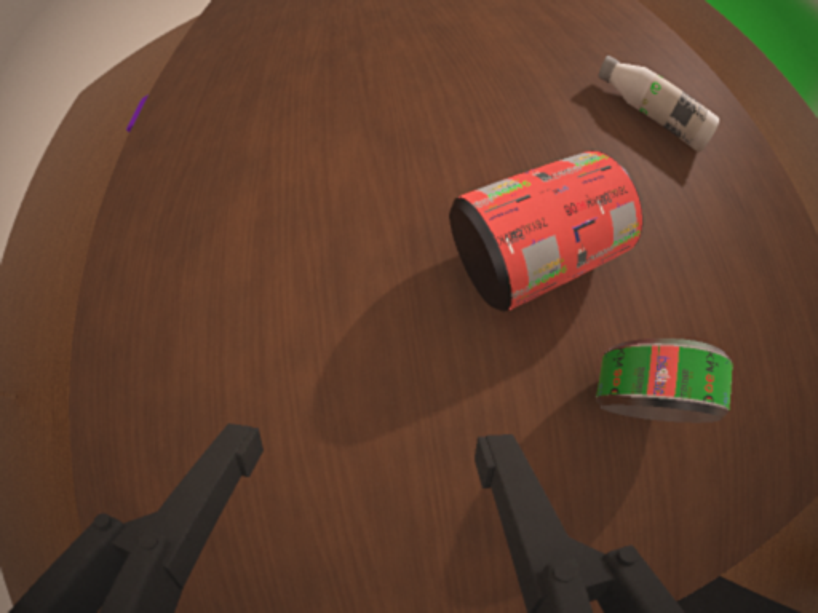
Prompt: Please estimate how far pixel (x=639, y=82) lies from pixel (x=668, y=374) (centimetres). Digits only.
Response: 30.1

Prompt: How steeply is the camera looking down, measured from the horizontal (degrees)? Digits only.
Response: 72

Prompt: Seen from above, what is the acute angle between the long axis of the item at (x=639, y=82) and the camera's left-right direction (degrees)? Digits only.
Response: 41

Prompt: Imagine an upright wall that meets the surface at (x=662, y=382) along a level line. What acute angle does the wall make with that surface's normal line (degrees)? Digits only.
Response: 37

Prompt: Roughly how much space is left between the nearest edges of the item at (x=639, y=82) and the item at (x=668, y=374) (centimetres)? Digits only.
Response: 23.9

